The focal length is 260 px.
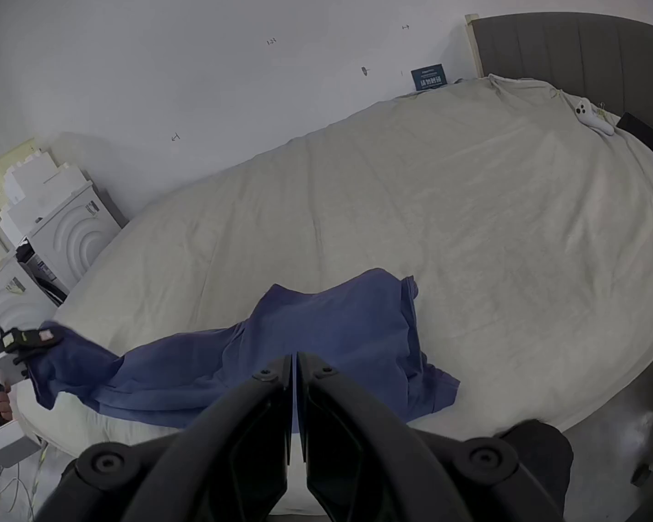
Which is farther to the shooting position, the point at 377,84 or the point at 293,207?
the point at 377,84

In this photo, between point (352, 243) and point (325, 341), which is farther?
point (352, 243)

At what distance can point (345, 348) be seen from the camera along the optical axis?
224 millimetres

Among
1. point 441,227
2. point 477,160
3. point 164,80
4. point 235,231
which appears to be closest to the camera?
point 441,227

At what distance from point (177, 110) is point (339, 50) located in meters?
0.829

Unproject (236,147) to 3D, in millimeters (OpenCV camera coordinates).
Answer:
(-439, -563, 1153)

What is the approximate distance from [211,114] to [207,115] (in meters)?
0.022

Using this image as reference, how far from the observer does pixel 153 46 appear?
2.447ft

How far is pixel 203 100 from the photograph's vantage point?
3.223 feet

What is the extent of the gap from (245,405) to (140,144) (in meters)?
1.533

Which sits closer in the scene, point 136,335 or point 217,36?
point 136,335

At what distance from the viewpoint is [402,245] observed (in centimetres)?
36.7

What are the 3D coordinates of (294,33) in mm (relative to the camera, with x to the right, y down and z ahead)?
(-108, -990, 843)

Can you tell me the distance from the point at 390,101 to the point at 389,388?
1161 millimetres

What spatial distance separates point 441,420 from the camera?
0.638 feet

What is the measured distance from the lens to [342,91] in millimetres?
1037

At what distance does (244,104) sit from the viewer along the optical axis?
102.6cm

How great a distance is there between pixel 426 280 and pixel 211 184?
3.055ft

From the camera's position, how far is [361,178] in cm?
54.3

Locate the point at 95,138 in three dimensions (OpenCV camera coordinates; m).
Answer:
(-1.303, -0.687, 0.967)

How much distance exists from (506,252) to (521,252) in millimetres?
21

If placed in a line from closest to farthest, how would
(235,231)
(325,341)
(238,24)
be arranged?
1. (325,341)
2. (235,231)
3. (238,24)

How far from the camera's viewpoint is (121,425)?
26.3 cm
